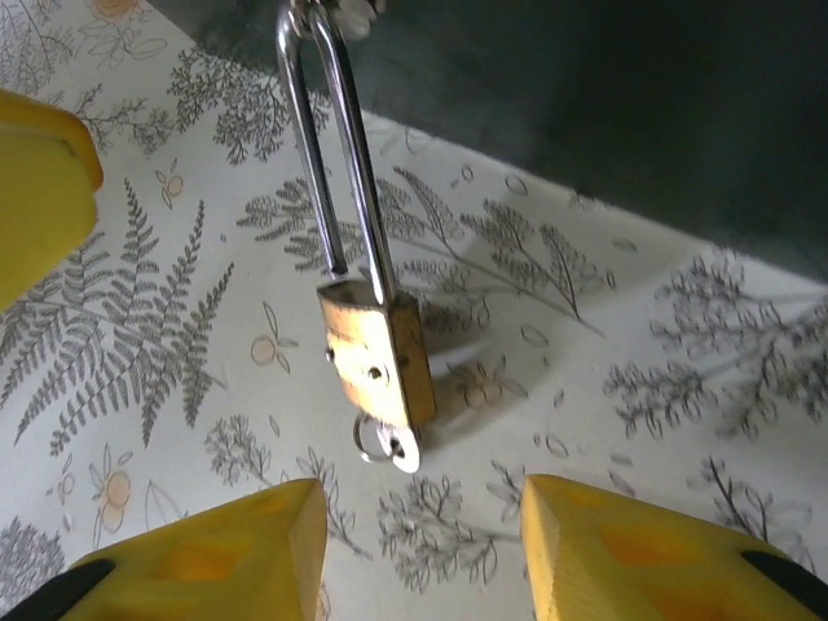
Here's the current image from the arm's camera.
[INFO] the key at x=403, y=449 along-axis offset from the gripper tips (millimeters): 23
